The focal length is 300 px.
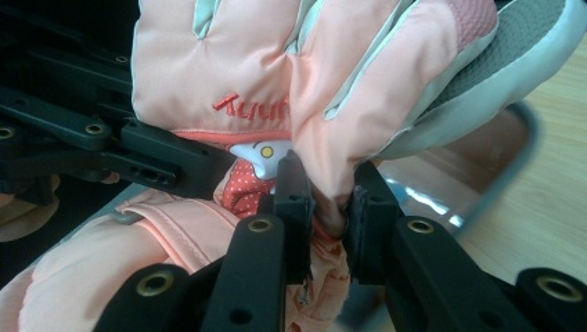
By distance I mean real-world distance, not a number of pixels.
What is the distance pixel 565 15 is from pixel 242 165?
0.096 meters

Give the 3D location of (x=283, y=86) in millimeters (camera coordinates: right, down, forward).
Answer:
(-3, -24, 92)

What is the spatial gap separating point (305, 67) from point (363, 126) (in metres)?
0.024

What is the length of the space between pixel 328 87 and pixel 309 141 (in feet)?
0.053

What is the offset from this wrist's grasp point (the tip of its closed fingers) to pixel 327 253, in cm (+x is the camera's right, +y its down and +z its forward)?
(0.2, 2.1, -2.0)

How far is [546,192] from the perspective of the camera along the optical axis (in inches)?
9.24

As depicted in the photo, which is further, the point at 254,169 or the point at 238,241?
the point at 254,169

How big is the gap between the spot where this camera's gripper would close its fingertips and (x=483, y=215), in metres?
0.198

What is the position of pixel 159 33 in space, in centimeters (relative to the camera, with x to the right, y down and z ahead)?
(-4.1, -4.1, 9.2)

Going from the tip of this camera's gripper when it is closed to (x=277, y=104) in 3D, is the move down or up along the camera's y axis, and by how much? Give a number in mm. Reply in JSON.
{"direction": "up", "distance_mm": 26}

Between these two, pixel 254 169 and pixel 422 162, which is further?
pixel 422 162

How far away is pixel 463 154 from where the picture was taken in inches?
10.63

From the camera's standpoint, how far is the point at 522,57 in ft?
0.250

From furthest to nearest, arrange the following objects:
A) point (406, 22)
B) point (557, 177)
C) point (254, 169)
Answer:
point (557, 177)
point (254, 169)
point (406, 22)

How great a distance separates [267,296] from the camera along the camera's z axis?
0.049 m

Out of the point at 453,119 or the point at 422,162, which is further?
the point at 422,162

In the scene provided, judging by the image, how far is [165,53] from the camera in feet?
0.304

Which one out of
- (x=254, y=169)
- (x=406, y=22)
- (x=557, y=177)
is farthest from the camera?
(x=557, y=177)

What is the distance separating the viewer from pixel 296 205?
0.072m

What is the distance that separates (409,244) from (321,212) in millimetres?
31

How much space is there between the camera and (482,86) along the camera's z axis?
0.079 metres

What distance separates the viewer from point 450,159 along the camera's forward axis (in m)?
0.276

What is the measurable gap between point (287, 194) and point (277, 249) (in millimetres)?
18

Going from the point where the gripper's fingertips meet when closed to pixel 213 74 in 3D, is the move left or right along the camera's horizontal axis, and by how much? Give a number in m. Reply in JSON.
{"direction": "left", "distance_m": 0.033}

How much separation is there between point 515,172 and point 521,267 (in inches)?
3.12

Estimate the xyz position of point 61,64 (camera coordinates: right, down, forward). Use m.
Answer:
(-0.097, -0.042, 0.125)

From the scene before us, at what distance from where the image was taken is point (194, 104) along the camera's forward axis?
0.095m
